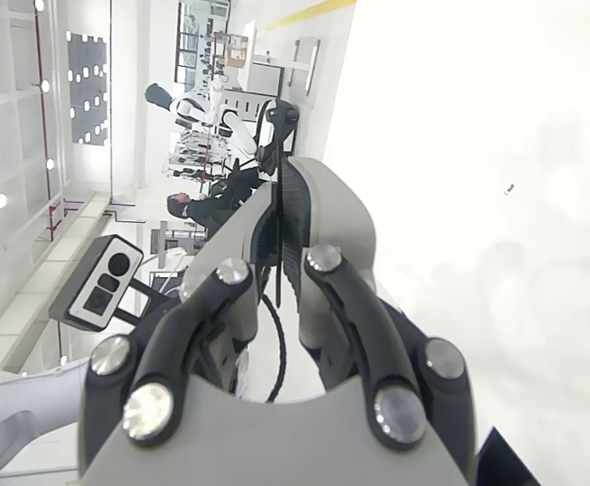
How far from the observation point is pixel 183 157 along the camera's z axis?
461.1cm

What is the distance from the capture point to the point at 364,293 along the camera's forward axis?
0.084 metres

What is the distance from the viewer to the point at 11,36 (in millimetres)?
4874

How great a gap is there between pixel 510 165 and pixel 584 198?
69 millimetres

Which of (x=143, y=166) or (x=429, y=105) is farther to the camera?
(x=143, y=166)

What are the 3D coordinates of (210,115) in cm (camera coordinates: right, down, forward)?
(-81.3, -123.2, 294.3)

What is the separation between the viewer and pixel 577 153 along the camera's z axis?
261 millimetres

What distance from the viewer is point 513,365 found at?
335 mm

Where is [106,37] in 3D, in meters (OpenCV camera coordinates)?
(-3.968, -4.302, 5.998)

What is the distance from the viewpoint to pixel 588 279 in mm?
267

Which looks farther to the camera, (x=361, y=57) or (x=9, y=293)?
(x=9, y=293)

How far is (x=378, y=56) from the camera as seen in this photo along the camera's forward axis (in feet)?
1.726

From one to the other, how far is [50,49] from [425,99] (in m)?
8.140

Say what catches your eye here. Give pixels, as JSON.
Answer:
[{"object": "thin black plastic zip tie", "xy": [280, 227]}]

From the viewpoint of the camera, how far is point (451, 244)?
39.2cm

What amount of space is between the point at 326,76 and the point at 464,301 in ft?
8.405

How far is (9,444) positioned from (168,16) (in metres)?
7.838

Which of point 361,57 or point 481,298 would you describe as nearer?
point 481,298
